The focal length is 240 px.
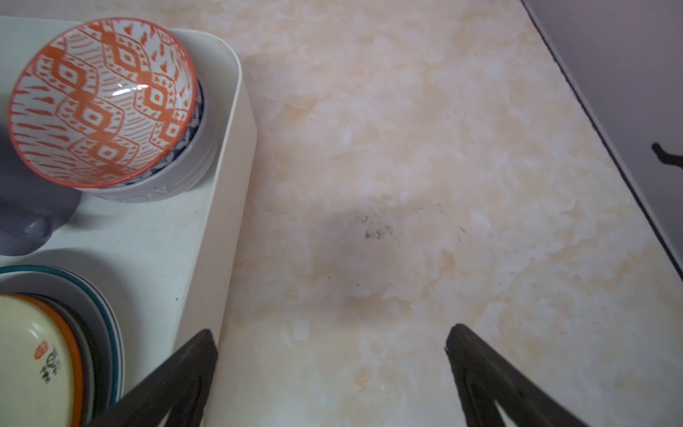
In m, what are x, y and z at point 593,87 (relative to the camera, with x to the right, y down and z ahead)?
(0.357, -0.149, 0.327)

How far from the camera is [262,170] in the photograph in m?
0.24

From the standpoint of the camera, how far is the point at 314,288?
0.20 meters

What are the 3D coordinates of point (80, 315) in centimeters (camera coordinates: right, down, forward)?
(-17.7, 7.4, 16.8)

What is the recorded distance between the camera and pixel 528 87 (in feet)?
0.94

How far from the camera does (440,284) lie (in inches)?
8.05

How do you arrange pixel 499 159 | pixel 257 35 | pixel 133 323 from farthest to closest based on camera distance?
pixel 257 35 > pixel 499 159 > pixel 133 323

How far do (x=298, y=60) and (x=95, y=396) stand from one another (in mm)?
327

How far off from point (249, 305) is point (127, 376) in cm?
9.8

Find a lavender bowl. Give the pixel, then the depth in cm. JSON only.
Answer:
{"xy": [177, 185], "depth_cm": 17.8}

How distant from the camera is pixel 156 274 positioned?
0.664 ft

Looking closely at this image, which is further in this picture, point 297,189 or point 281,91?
point 281,91

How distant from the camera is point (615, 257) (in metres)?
0.22

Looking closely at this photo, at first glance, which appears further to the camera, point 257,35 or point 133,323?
point 257,35

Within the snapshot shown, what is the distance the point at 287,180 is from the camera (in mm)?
235

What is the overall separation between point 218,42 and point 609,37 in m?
0.47

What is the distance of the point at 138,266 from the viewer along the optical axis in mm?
204

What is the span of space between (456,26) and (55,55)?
1.347 ft
